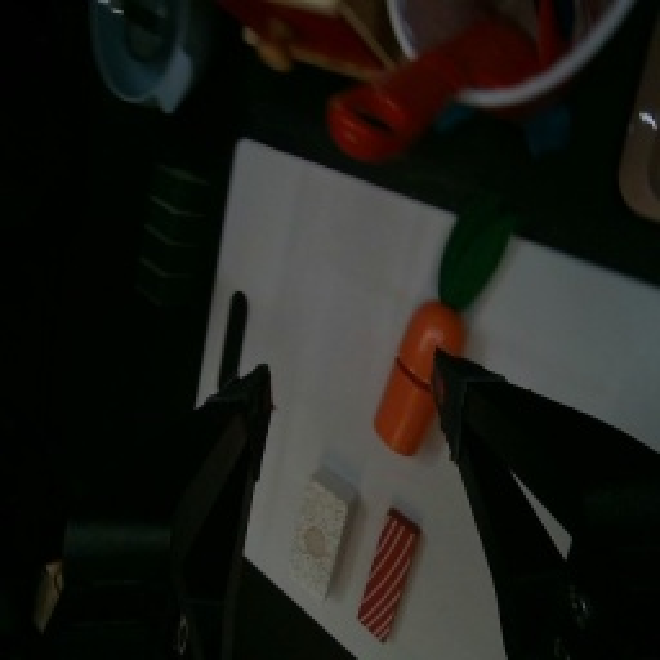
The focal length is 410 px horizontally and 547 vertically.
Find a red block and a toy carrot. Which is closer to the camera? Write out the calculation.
Red block: pixel (390, 573), depth ≈ 29.9 cm
Toy carrot: pixel (413, 377), depth ≈ 25.9 cm
Compare the depths: 25.9 < 29.9
Closer: toy carrot
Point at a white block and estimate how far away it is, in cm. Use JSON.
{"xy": [323, 516], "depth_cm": 31.2}
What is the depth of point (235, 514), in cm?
11.2
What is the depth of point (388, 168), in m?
0.299
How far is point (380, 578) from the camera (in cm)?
30.4
